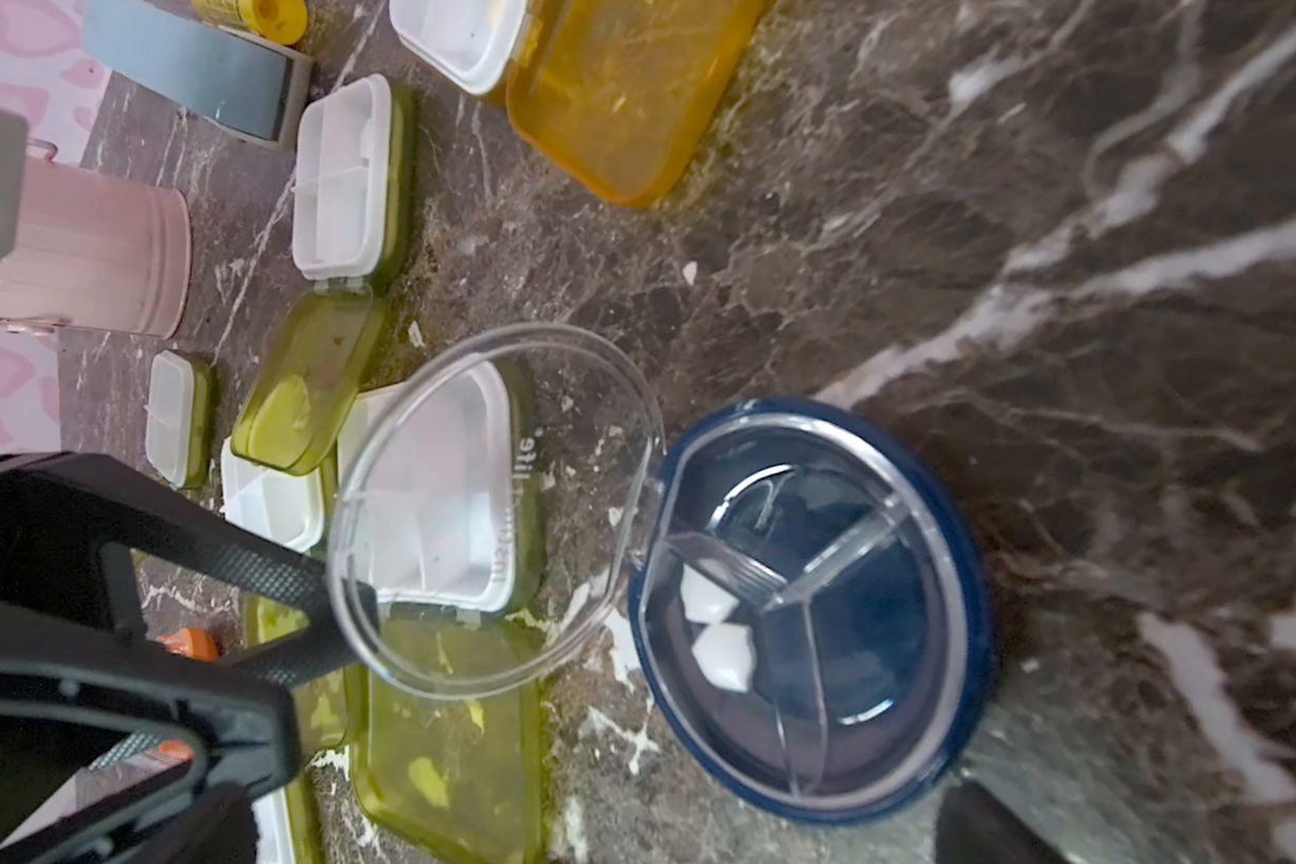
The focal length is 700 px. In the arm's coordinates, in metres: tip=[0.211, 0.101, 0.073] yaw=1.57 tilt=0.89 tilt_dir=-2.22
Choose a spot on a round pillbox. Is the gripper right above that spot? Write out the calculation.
Round pillbox: pixel (808, 615)
Where the gripper would land: (801, 708)
Gap right in the picture ≈ 0.000 m
Gap up in the picture ≈ 0.016 m
Picture right, in the arm's axes = (cos(yaw), sin(yaw)) = (cos(1.57), sin(1.57)) = (0.001, 1.000)
Picture up, in the arm's axes = (-sin(yaw), cos(yaw)) = (-1.000, 0.001)
Move = gap right * picture right + gap up * picture up = 0.000 * (0.001, 1.000) + 0.016 * (-1.000, 0.001) = (-0.016, 0.000) m
Goal = tip + move = (0.211, 0.101) + (-0.016, 0.000) = (0.195, 0.101) m
Length of the move = sqrt((-0.016)^2 + 0.000^2) = 0.016 m
Lined up (within 0.02 m)? 0.016 < 0.02, so yes
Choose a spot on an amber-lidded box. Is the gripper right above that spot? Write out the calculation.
Amber-lidded box: pixel (637, 20)
Where the gripper would land: (801, 708)
Gap right in the picture ≈ -0.051 m
Gap up in the picture ≈ 0.149 m
Picture right, in the arm's axes = (cos(yaw), sin(yaw)) = (cos(1.57), sin(1.57)) = (0.001, 1.000)
Picture up, in the arm's axes = (-sin(yaw), cos(yaw)) = (-1.000, 0.001)
Move = gap right * picture right + gap up * picture up = -0.051 * (0.001, 1.000) + 0.149 * (-1.000, 0.001) = (-0.149, -0.051) m
Goal = tip + move = (0.211, 0.101) + (-0.149, -0.051) = (0.062, 0.050) m
Length of the move = sqrt((-0.149)^2 + (-0.051)^2) = 0.157 m
Lined up (within 0.02 m)? 0.157 >= 0.02, so no
